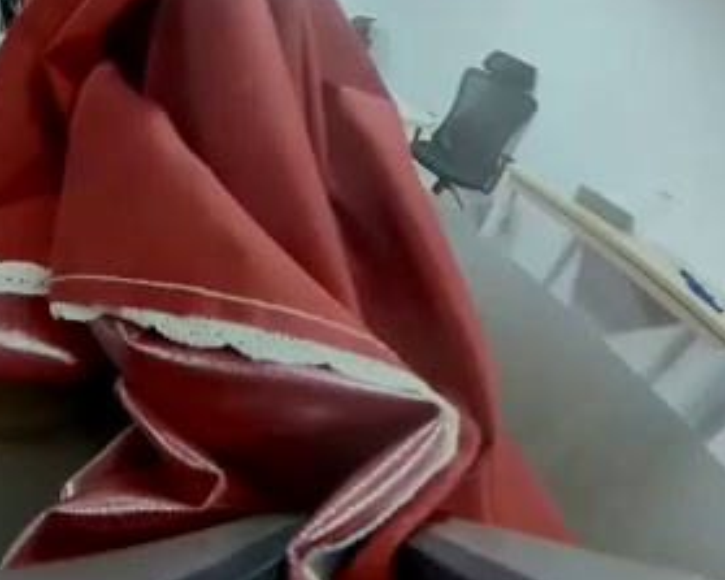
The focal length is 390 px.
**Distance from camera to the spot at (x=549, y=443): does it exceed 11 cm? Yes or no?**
Yes

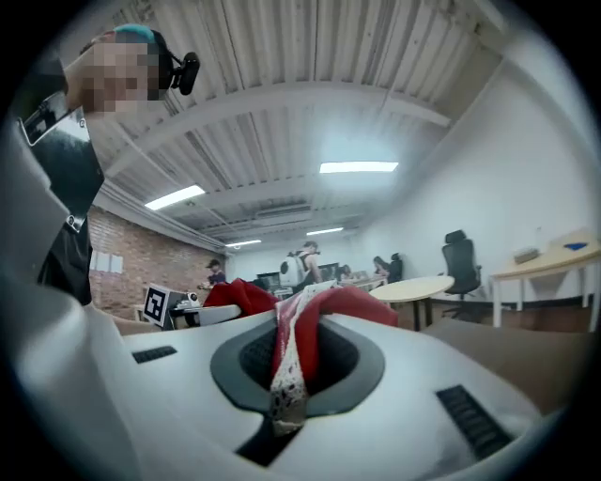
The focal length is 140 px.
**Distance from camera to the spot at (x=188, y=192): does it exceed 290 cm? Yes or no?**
No

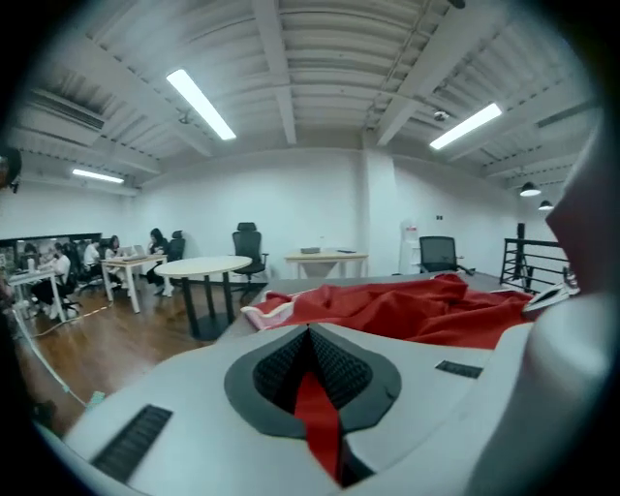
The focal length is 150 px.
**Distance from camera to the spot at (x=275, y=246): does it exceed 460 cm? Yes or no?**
No

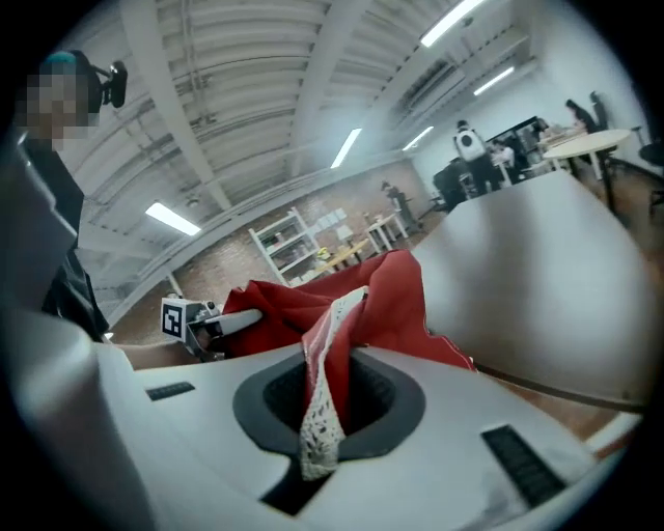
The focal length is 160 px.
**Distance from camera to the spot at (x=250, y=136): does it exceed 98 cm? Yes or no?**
Yes

